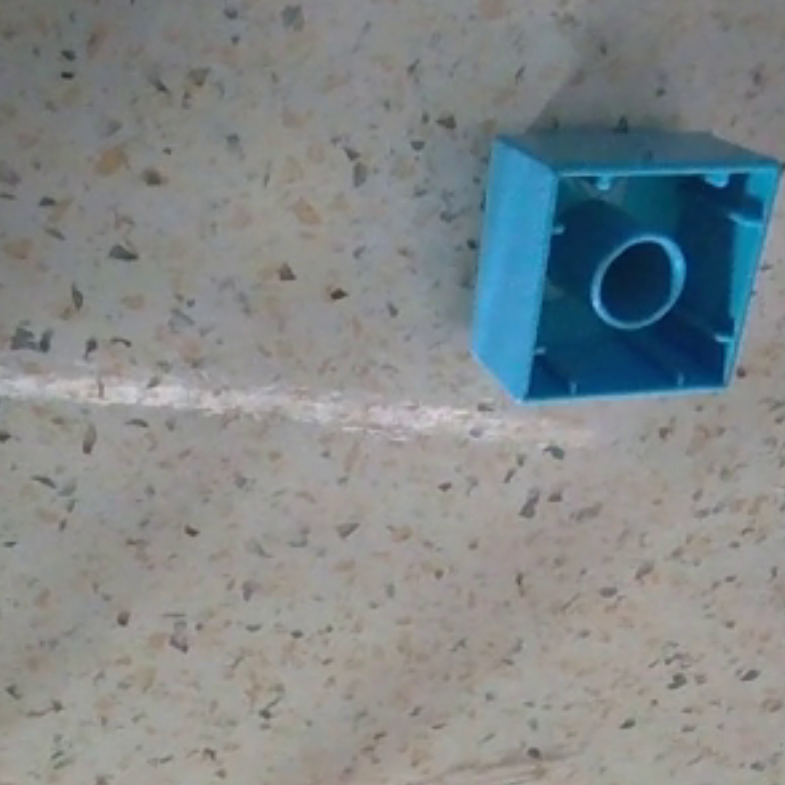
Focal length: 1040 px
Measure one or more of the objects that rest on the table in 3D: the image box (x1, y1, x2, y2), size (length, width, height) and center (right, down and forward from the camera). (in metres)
1. blue plastic toy block: [475, 131, 782, 403], [0.033, 0.032, 0.025], [0.029, -0.019, 0.148] m

